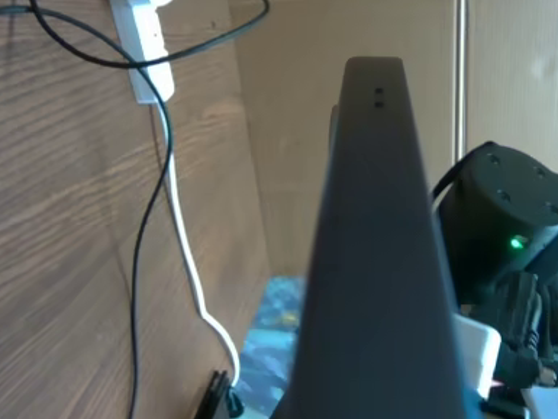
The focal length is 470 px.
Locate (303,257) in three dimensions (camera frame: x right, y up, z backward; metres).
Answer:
(0.059, -0.109, -1.079)

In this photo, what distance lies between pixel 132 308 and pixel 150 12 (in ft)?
1.05

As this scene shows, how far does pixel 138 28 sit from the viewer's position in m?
0.52

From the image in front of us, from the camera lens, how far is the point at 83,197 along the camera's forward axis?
1.481 feet

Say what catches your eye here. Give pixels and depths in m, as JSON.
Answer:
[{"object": "socket", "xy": [136, 21], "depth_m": 0.514}]

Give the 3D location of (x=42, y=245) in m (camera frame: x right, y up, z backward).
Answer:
(-0.184, -0.029, -0.400)

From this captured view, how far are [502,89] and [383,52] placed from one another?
0.24 m

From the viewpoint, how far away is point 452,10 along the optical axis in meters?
0.83

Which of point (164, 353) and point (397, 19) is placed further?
point (397, 19)

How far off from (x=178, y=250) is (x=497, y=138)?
2.155 feet

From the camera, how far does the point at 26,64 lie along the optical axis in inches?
15.52

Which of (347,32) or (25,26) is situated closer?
(25,26)

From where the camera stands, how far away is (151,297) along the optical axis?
1.837 feet

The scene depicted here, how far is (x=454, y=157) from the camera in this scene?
0.93 meters

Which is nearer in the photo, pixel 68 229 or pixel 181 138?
pixel 68 229

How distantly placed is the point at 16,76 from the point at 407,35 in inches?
27.11

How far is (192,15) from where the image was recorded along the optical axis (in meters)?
0.72

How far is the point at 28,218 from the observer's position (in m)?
0.39
